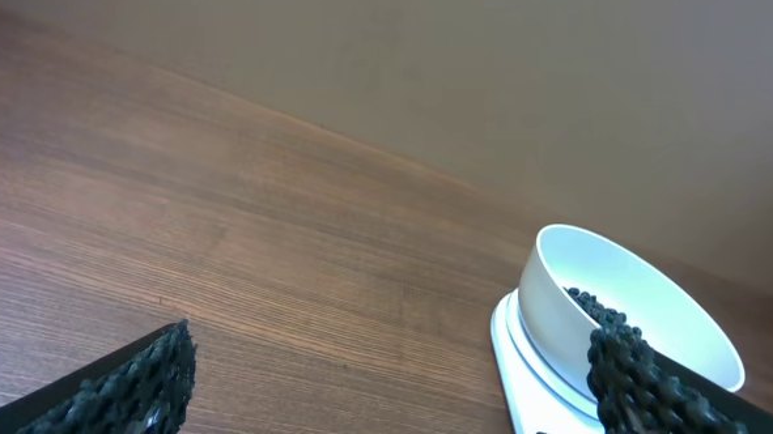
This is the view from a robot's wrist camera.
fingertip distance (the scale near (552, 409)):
0.263 m
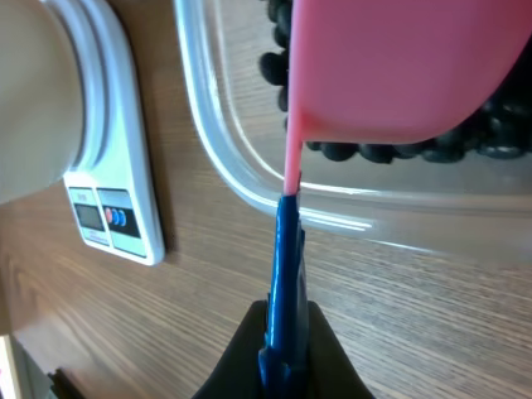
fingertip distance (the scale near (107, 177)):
0.265 m
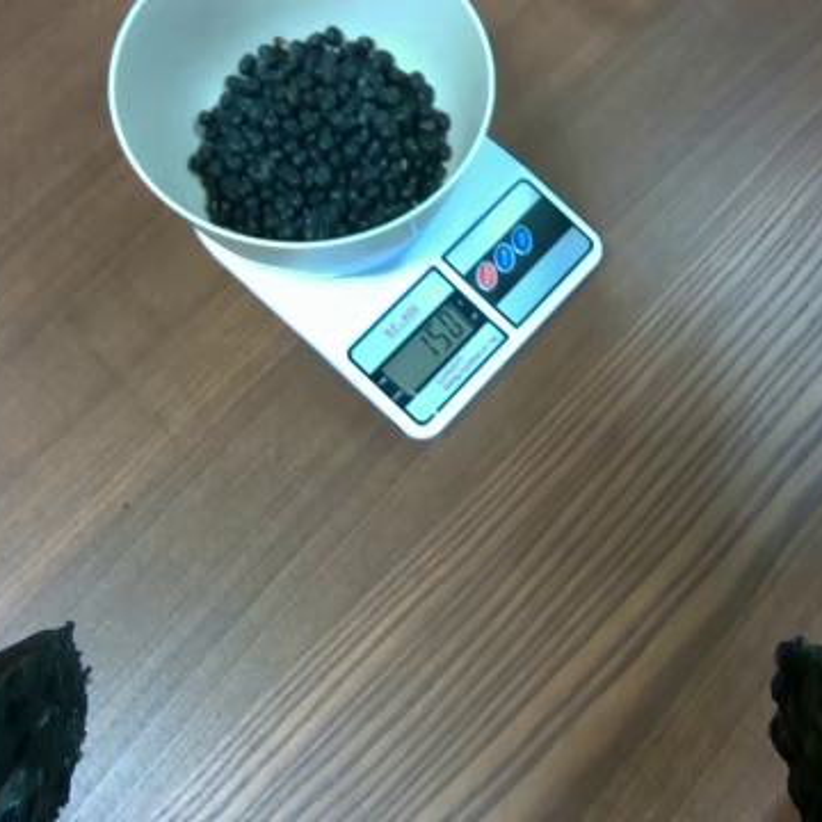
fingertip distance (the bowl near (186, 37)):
0.352 m
